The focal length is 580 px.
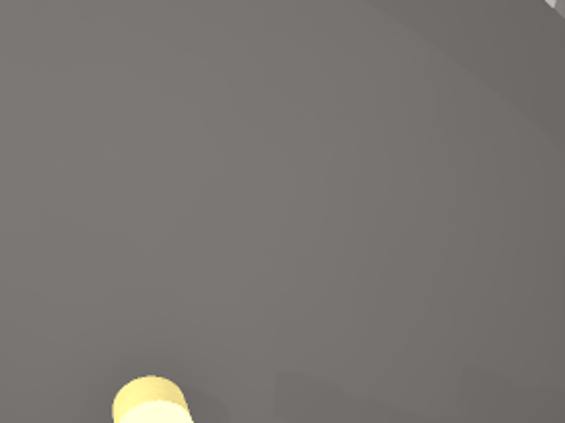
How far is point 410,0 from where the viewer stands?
10.55 inches

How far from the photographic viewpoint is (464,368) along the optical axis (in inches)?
12.84

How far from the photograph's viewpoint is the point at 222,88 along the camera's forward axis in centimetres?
24.6

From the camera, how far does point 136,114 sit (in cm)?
23.6
